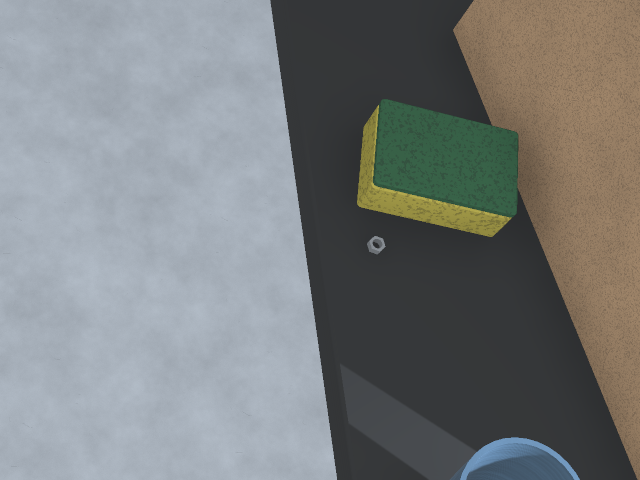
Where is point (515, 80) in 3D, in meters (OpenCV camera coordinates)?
(0.130, -0.106, 0.798)

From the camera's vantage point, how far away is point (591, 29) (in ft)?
2.35

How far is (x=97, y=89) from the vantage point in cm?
170.2

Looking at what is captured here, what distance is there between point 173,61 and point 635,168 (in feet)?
3.78

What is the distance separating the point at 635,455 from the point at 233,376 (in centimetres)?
89.4

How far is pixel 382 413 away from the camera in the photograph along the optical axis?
72.0cm

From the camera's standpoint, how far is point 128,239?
5.324 feet

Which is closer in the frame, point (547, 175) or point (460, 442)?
point (460, 442)

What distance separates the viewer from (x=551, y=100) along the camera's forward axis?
2.510 feet

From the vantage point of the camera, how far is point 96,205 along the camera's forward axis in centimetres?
162.9

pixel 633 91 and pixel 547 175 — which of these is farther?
pixel 547 175

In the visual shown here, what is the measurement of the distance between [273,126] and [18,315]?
472 millimetres

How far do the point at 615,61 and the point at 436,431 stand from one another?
0.24 metres

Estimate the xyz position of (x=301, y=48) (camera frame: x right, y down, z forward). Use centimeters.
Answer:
(-1.3, -13.0, 81.2)

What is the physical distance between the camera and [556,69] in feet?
2.48

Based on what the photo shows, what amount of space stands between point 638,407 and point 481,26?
0.28 meters

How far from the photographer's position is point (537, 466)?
644 mm

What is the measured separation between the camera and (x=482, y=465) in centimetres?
65.1

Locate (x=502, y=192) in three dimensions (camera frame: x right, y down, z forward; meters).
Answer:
(0.117, -0.030, 0.767)

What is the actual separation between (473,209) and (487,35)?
0.437 ft
